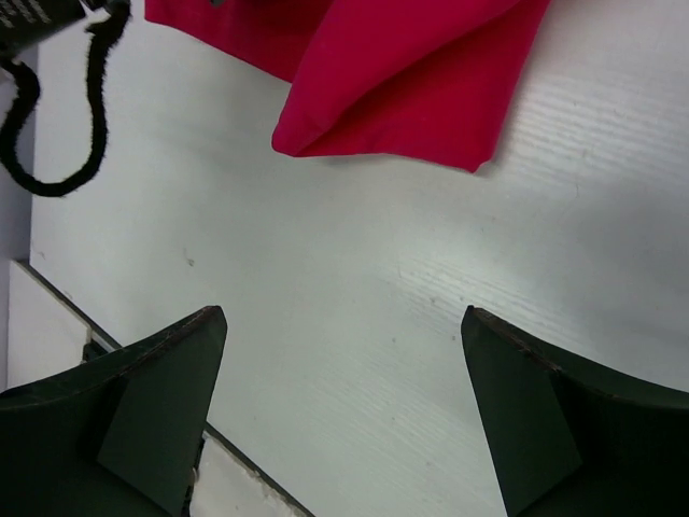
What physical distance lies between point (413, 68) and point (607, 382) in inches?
7.84

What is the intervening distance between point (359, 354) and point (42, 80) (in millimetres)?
473

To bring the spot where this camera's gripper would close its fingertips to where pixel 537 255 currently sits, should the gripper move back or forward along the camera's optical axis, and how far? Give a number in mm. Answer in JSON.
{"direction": "forward", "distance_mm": 75}

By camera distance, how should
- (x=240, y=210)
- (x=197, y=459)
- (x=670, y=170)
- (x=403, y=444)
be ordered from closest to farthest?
(x=670, y=170) → (x=403, y=444) → (x=240, y=210) → (x=197, y=459)

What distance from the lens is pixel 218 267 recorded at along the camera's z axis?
357 millimetres

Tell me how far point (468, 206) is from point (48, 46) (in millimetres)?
485

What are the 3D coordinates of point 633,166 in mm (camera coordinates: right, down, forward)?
(137, -42, 197)

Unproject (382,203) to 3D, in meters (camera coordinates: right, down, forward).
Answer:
(0.026, -0.034, 0.267)

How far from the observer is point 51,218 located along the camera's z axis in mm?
501

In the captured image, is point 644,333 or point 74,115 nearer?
point 644,333

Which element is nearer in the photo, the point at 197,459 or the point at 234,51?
the point at 234,51

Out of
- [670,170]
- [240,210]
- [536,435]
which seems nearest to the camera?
[536,435]

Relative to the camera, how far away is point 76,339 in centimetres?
49.9

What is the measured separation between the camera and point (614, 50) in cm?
19.4

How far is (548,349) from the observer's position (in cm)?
9.7

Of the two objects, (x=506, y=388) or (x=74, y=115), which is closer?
(x=506, y=388)

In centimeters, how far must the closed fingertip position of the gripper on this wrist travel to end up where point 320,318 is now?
16.0

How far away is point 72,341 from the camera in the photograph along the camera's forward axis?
1.663 feet

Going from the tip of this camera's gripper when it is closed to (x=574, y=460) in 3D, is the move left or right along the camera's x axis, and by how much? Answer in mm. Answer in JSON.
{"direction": "right", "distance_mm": 42}

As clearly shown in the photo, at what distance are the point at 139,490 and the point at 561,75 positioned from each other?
0.777ft

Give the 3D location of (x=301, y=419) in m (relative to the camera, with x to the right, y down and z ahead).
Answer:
(-0.030, 0.127, 0.329)

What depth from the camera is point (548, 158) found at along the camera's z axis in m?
0.215

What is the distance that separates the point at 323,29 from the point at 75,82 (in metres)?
0.351

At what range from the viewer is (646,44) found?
18.8 centimetres

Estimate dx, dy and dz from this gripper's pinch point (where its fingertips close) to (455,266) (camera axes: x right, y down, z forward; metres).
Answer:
(0.067, -0.015, 0.099)

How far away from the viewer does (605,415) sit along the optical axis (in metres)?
0.066

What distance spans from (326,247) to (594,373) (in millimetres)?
222
